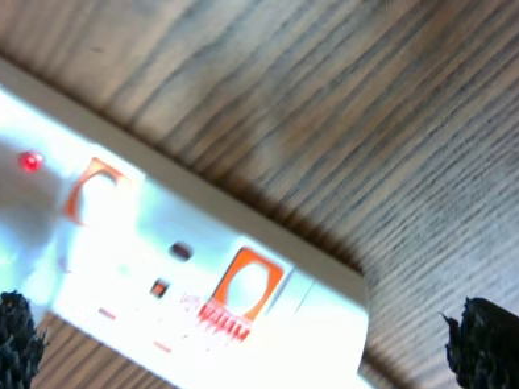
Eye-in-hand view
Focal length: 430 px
With a tolerance of 5.1 centimetres, is the gripper pointed at the small red light at pixel x=30, y=158? (yes/no)

No.

Along the tool's pointing axis, how far past the tip is the small red light at pixel x=30, y=158? [cm]

Approximately 4.8 centimetres.

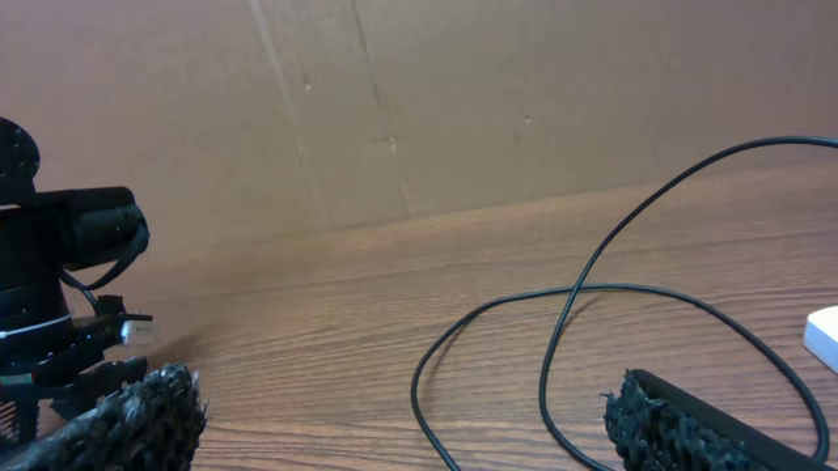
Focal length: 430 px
Along the tool's pointing axis, how far past the tip is the white adapter at pixel x=821, y=321? [cm]

Approximately 15.7 centimetres.

